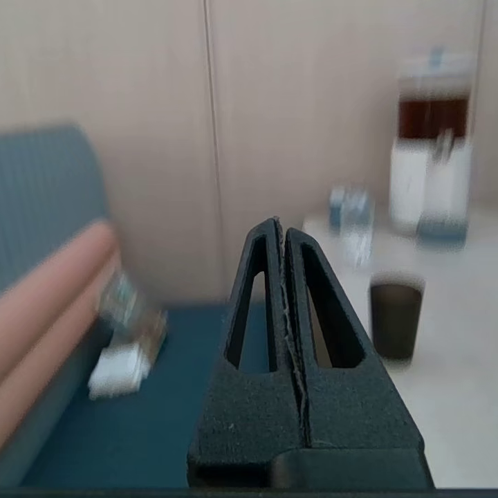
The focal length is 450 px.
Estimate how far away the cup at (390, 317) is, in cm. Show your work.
Physical span ~ 6.8 cm
Endpoints: (370, 314), (419, 322)
Apparent span = sqrt((419 - 370)**2 + (322 - 314)**2) = 50 px
Distance = focal length * physical span / apparent span = 450 * 6.8 / 50 = 61.2 cm
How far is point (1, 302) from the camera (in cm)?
85.1
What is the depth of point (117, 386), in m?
1.157
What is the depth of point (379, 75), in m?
1.392
